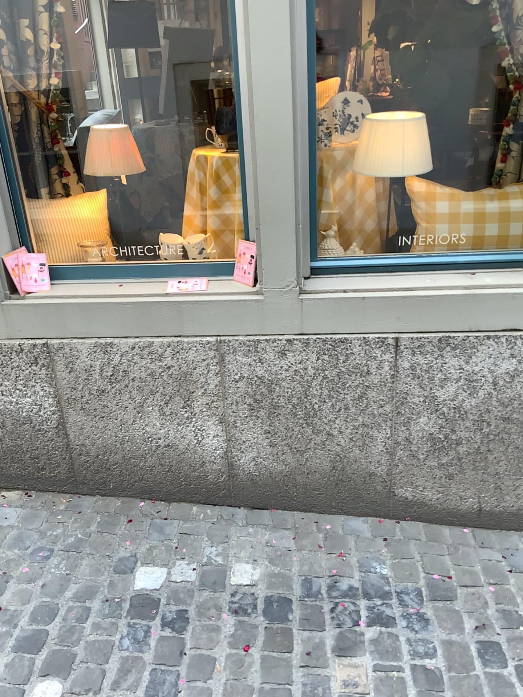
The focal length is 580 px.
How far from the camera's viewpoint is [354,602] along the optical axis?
189 cm

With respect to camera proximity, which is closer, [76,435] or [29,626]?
[29,626]

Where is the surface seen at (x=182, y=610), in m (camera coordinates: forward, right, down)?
(1.84, -0.25, 0.86)

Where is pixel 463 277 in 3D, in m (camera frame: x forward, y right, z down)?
(2.00, 0.70, -0.22)

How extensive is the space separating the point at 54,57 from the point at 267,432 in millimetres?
1629

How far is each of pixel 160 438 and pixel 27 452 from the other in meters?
0.55

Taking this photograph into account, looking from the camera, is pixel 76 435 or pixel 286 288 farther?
pixel 76 435

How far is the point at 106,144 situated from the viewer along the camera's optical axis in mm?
2049

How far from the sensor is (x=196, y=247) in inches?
88.2

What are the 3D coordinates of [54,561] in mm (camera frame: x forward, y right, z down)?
(1996, -711, 760)

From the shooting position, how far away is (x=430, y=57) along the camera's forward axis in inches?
119

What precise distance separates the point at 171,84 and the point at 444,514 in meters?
2.71

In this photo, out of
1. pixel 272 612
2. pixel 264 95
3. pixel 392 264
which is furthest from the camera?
pixel 392 264

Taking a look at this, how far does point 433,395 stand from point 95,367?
1223 mm

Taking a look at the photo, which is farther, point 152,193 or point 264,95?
point 152,193

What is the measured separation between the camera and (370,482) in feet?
7.25

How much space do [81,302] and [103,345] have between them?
0.57 feet

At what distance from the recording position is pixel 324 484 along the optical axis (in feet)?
7.32

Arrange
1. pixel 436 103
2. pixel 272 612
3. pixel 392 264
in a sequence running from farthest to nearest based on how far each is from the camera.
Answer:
pixel 436 103
pixel 392 264
pixel 272 612

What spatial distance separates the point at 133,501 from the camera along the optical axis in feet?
7.52

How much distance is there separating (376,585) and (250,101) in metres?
1.63

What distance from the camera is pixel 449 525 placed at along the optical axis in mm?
2240

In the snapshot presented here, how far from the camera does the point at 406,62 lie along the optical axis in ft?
10.3
